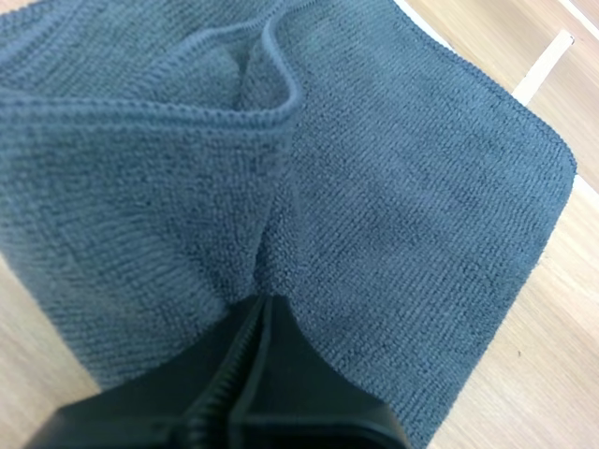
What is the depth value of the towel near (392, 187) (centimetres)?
16.5

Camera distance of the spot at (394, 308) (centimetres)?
14.5

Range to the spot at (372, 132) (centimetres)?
17.2

